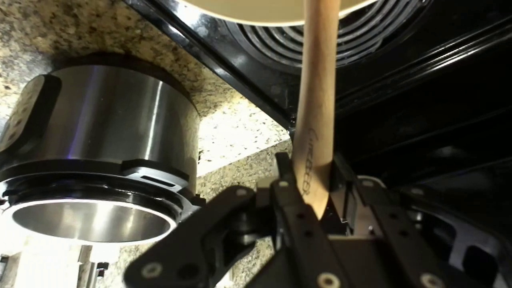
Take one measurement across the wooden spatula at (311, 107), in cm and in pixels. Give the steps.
Actual size ≈ 1.9 cm
Edges: (298, 107), (334, 109)
Size in pixels = √((334 - 298)² + (109 - 107)²) = 36 px
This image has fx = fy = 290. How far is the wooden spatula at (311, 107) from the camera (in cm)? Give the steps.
Depth = focal length · actual size / size in pixels = 290 · 1.9 / 36 = 15.3 cm
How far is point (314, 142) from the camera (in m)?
0.155
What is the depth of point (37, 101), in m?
0.328
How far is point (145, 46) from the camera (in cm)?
40.0
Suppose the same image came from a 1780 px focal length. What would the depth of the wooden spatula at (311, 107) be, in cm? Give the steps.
Depth = focal length · actual size / size in pixels = 1780 · 1.9 / 36 = 93.9 cm
